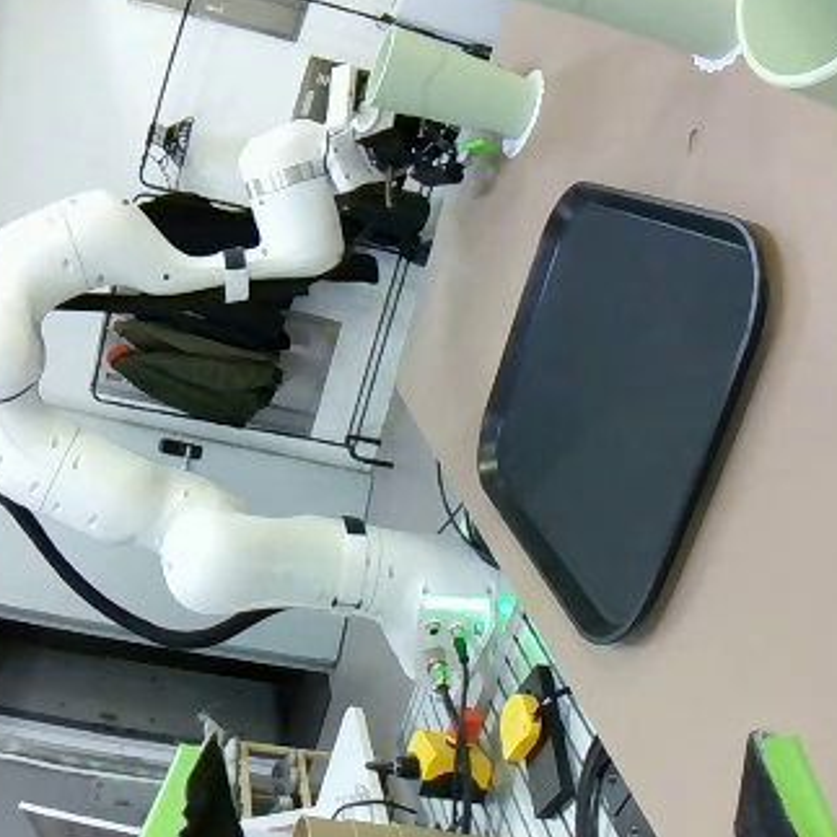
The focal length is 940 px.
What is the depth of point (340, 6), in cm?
383.8
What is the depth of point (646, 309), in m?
0.60
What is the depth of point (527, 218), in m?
0.84
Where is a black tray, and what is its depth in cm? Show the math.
Location: (641, 314)
Edge pixels: (554, 590), (678, 205)
Size in the image = √((678 - 554)² + (590 - 205)²) = 404 px
Real size ≈ 26.5 cm
Depth = focal length × real size / size in the image = 940 × 26.5 / 404 = 61.7 cm
